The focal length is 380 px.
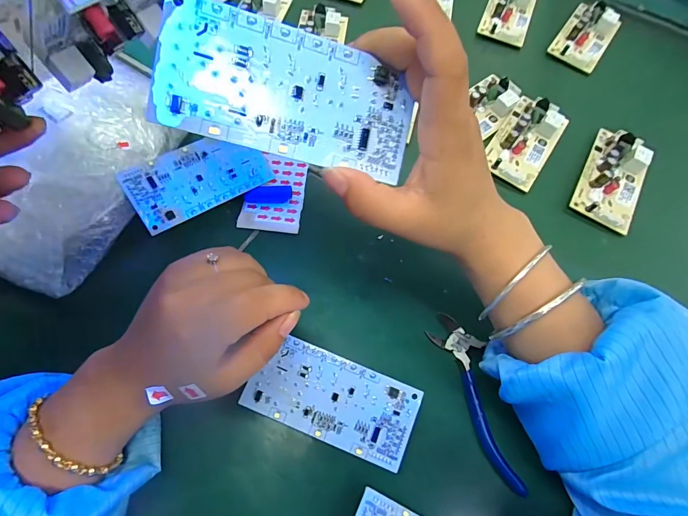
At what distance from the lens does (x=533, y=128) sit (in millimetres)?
387

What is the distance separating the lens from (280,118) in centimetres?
17.4

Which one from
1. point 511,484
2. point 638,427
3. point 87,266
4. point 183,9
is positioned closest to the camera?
point 183,9

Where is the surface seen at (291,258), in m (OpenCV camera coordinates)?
(-0.044, 0.001, 0.319)

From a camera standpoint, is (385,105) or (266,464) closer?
(385,105)

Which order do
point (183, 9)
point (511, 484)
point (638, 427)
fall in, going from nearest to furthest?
point (183, 9)
point (638, 427)
point (511, 484)

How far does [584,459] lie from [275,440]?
0.618 feet

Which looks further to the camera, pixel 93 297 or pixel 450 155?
pixel 93 297

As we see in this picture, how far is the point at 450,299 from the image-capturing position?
30.5cm

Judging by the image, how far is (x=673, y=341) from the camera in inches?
7.49

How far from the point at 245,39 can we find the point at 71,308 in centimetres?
27.2

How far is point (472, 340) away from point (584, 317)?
9.1 cm

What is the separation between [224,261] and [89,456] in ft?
0.426

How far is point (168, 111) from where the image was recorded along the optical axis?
16.2cm

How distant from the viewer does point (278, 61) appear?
0.171 meters

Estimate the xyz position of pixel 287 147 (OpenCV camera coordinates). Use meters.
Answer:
(-0.026, -0.050, 0.175)

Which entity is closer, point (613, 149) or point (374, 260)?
point (374, 260)

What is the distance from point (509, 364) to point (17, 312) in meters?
0.358

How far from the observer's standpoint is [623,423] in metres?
0.195

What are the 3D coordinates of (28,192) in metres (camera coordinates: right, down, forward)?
(-0.234, -0.048, 0.279)

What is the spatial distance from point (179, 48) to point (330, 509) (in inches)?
10.58

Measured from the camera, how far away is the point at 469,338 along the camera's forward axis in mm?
290

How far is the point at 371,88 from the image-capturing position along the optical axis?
0.182 metres
